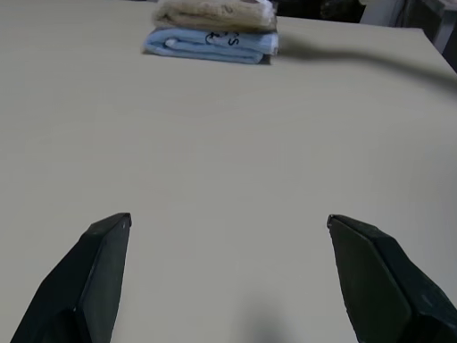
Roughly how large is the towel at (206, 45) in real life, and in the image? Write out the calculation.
Physical span ~ 18.7 cm
Edge pixels: (145, 42), (277, 49)
Span in the image = sqrt((277 - 145)**2 + (49 - 42)**2) = 132 px
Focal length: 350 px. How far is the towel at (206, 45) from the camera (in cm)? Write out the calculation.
Depth = focal length * physical span / span in the image = 350 * 18.7 / 132 = 49.6 cm
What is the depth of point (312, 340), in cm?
15.6
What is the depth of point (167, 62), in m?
0.486
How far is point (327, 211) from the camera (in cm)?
23.2
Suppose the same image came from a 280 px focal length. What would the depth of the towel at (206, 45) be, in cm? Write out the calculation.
Depth = focal length * physical span / span in the image = 280 * 18.7 / 132 = 39.7 cm
